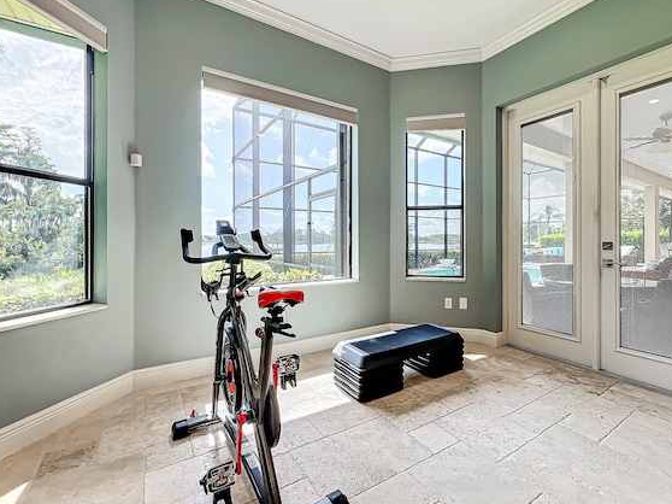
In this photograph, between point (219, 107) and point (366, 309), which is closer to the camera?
point (219, 107)

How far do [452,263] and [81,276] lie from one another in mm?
3273

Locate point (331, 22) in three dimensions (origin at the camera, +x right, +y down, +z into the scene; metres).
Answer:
(-0.03, -2.13, 2.94)

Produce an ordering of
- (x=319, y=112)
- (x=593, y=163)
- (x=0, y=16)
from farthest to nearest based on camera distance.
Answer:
(x=319, y=112) → (x=593, y=163) → (x=0, y=16)

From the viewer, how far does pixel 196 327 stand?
2.67 meters

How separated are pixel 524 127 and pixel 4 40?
394 centimetres

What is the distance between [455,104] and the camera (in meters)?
3.38

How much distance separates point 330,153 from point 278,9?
1.43 meters

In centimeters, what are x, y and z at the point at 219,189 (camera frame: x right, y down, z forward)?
(-106, -57, 300)

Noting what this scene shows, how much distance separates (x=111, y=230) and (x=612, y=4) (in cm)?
400

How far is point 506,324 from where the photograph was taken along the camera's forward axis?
3.32 metres

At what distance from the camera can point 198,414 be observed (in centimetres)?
207

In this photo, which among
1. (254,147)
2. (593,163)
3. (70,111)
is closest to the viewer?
(70,111)

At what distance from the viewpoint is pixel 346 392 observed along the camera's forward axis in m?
2.36

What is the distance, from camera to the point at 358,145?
346 cm

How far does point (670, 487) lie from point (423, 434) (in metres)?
1.08

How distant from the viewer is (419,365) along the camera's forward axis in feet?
8.77

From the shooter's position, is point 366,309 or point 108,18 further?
point 366,309

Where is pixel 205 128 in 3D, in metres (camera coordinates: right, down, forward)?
(-1.13, -1.08, 2.83)

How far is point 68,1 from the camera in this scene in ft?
6.42

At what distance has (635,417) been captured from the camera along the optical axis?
1.93m

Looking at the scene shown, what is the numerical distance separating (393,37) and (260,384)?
3315 mm
